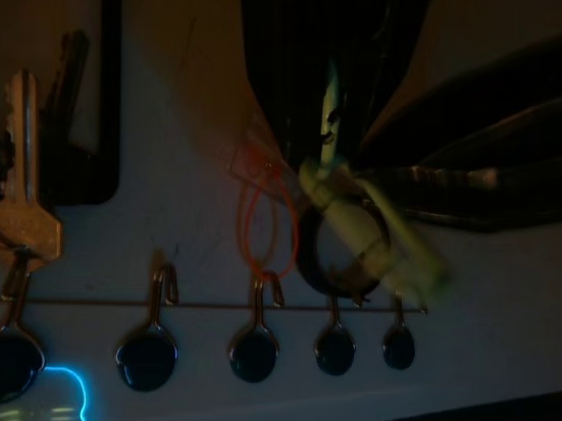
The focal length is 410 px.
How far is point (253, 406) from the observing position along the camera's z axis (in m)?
0.150

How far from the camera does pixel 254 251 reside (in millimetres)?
151

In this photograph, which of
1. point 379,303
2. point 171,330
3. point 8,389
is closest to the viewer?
point 8,389

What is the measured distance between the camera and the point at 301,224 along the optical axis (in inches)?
6.36

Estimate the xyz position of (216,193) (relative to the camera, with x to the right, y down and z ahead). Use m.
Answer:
(-0.023, -0.006, 0.143)

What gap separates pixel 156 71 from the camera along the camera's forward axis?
13.0 cm

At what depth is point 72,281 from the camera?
118 mm

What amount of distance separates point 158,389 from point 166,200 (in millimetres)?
63

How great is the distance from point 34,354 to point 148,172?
0.062m

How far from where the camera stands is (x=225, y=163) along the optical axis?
0.476ft

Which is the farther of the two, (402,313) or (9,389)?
(402,313)

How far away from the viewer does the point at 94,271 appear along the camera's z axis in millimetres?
121

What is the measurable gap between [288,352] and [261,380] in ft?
0.050

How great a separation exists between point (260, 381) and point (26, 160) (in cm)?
10.8

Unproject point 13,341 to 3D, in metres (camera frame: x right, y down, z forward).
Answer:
(-0.075, 0.037, 0.110)

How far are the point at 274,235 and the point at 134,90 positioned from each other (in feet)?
0.230

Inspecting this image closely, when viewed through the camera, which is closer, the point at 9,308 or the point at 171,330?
the point at 9,308

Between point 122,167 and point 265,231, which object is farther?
point 265,231

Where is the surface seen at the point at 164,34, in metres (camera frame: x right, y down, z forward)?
(-0.037, -0.057, 0.131)

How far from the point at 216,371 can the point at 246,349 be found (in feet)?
0.043

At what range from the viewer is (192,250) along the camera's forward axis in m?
0.138

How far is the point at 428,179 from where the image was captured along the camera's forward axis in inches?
3.31

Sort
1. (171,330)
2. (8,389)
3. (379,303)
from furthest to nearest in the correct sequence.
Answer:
(379,303)
(171,330)
(8,389)
